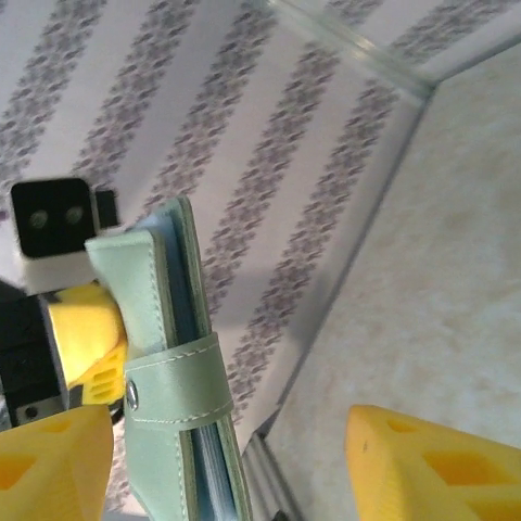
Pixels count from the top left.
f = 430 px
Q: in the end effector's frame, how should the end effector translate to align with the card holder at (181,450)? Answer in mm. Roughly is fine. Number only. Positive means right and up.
(-13, -25)

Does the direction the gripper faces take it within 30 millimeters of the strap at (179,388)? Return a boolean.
True

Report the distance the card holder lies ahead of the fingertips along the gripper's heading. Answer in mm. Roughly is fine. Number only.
15

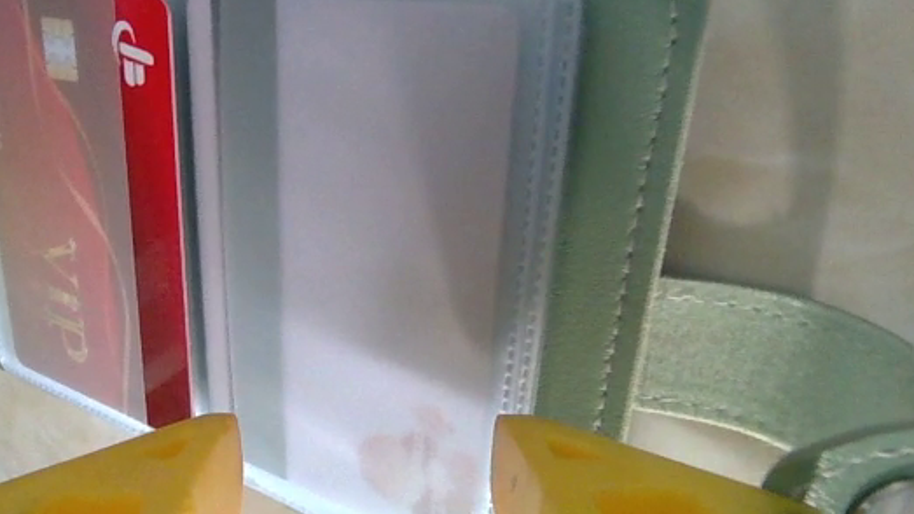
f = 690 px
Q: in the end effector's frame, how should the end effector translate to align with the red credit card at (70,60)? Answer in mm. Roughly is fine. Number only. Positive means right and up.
(-52, 40)

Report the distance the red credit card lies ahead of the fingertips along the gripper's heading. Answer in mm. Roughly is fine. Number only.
51

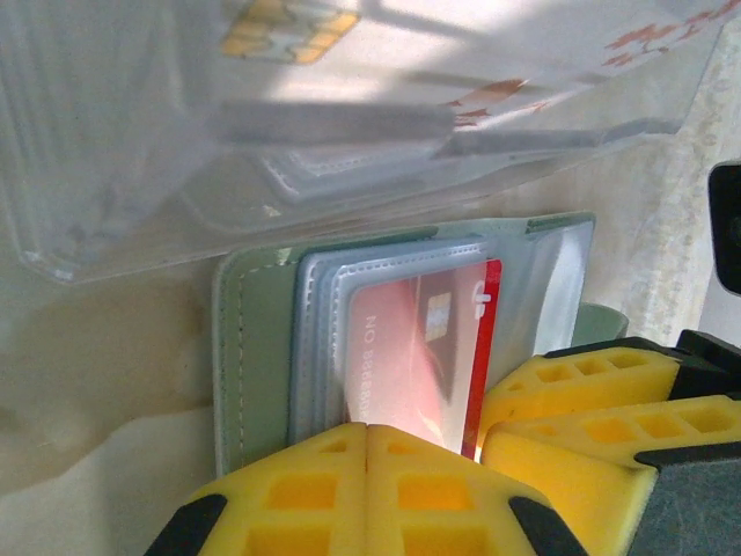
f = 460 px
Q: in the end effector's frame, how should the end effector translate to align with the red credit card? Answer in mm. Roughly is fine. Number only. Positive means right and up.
(12, 19)

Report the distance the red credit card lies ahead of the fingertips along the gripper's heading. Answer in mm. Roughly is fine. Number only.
16

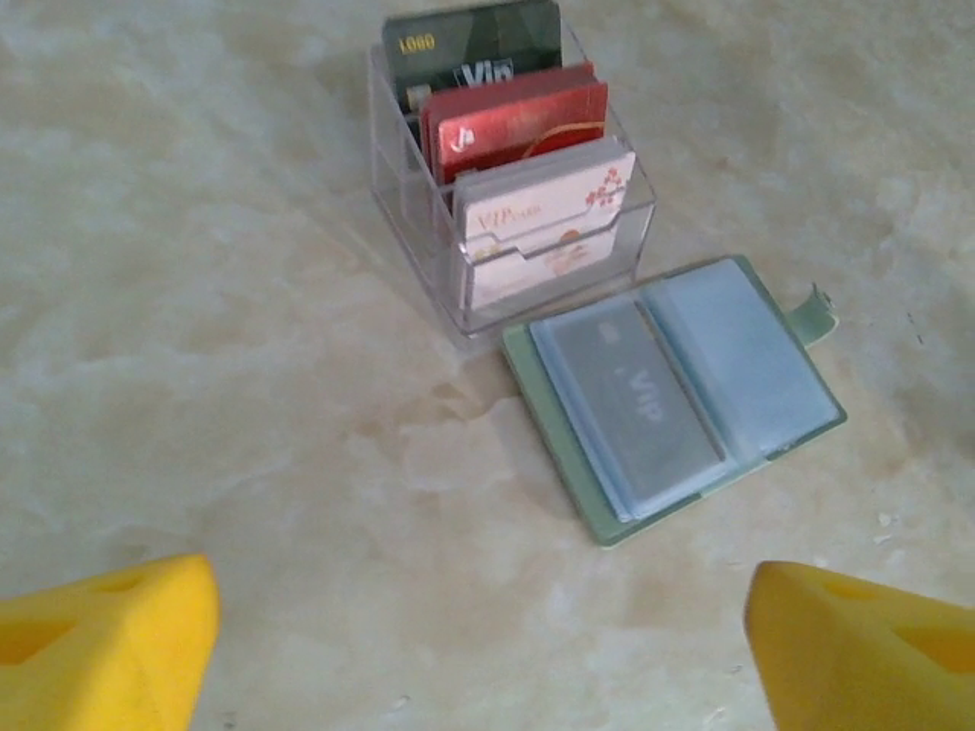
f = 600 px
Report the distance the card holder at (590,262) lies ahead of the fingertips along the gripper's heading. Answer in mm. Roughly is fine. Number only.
203

